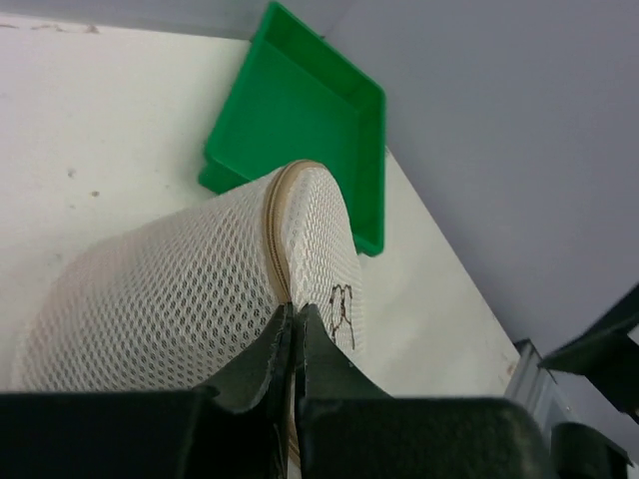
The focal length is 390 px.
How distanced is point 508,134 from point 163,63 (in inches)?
21.64

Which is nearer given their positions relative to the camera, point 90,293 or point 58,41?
point 90,293

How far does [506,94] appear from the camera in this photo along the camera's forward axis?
647 mm

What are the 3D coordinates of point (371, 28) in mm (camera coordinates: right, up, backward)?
(89, 416, -750)

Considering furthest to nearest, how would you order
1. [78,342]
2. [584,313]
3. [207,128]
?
[584,313], [207,128], [78,342]

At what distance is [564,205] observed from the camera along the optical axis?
2.118 ft

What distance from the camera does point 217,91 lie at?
0.52m

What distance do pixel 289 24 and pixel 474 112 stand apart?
350 mm

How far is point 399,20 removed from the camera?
0.71 m

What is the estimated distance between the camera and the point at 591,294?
0.66 m

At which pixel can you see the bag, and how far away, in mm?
[171,289], 168 mm

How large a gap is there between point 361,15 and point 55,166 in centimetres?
63.8

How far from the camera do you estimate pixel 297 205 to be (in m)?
0.17

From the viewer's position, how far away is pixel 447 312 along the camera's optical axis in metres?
0.63

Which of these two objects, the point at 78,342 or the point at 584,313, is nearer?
the point at 78,342

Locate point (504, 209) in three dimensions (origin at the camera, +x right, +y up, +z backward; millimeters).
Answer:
(325, 61, -704)

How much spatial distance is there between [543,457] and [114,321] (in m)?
0.18

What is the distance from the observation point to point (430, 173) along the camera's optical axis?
2.512ft
